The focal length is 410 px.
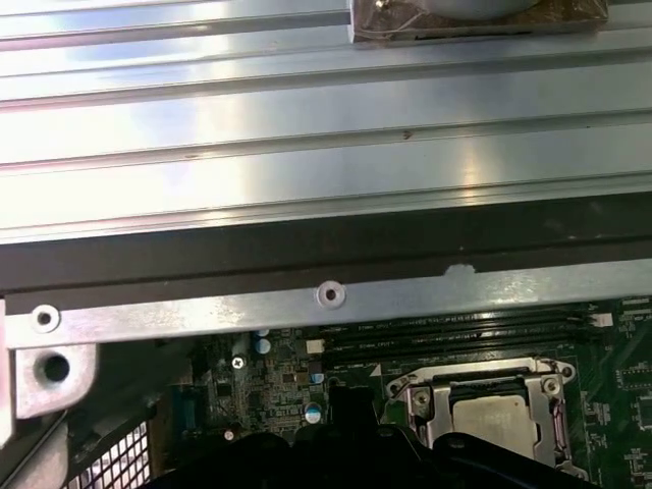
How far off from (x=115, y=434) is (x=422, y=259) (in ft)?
0.461

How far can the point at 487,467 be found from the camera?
0.099 m

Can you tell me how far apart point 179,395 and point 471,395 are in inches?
5.94

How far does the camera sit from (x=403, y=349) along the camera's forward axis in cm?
21.6

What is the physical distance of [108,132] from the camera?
0.248 metres

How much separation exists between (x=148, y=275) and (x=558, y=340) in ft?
0.720

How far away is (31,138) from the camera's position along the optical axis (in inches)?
9.70

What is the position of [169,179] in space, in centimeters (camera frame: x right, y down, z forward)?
(-9.5, -4.3, 24.8)

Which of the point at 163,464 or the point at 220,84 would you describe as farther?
the point at 220,84

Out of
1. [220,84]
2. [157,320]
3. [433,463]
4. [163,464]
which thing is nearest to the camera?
[157,320]

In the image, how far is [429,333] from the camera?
216mm

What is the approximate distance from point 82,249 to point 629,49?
1.079ft

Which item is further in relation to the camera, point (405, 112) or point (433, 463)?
point (405, 112)

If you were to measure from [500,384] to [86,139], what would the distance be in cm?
28.0

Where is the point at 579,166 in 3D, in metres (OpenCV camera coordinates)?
(0.162, -0.052, 0.254)

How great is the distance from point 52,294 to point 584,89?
0.304 m

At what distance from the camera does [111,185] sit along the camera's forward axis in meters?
0.247

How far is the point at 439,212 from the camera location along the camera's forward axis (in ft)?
0.234

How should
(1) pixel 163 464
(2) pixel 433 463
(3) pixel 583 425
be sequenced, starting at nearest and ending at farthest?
(2) pixel 433 463
(1) pixel 163 464
(3) pixel 583 425

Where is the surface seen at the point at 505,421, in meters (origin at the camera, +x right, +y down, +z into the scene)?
(0.094, 0.089, 0.208)

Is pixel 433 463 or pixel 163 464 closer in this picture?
pixel 433 463

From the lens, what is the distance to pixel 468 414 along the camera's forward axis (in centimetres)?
20.8

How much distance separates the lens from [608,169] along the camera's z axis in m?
0.253
